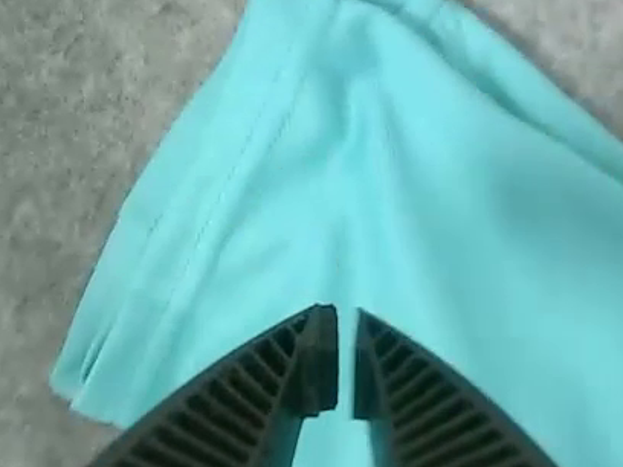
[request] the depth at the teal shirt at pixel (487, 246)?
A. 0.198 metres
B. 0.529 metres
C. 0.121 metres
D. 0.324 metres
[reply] A
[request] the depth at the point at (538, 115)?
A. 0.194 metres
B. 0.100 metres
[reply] A
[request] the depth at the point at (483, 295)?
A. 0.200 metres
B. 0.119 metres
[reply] A
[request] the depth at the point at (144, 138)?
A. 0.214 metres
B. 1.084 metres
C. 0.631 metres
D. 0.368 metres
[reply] A
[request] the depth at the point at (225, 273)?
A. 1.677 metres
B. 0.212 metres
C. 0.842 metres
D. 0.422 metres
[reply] B
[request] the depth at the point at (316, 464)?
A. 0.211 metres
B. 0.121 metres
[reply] A
